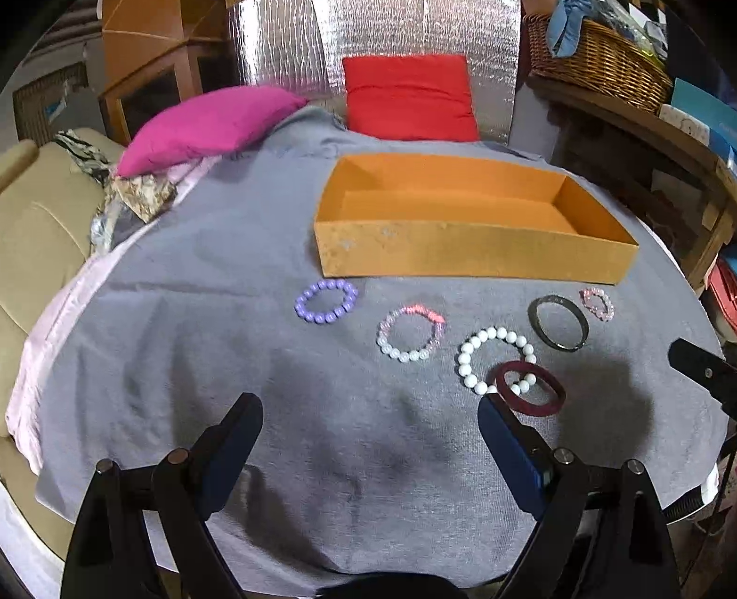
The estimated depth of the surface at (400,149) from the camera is 0.59 meters.
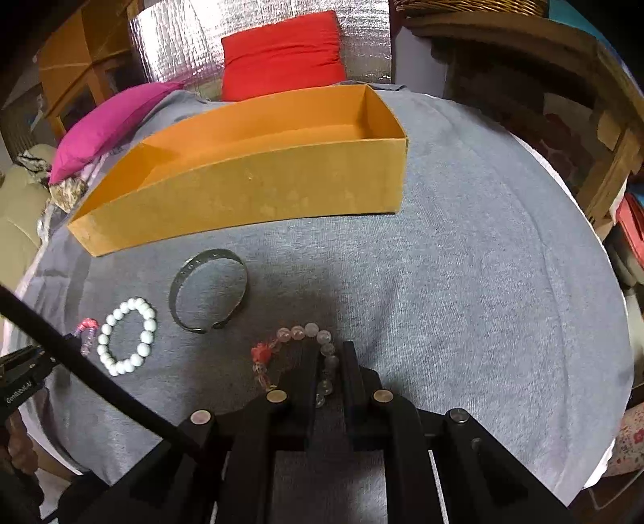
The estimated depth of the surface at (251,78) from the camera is 0.54 meters.
